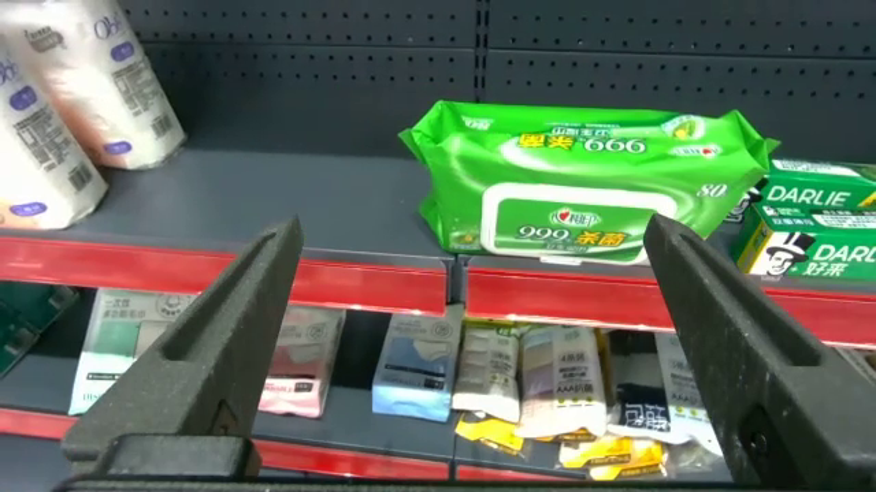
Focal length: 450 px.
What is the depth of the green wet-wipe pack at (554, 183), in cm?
26.2
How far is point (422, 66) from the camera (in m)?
0.531
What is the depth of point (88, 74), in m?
0.382
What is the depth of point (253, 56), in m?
0.550
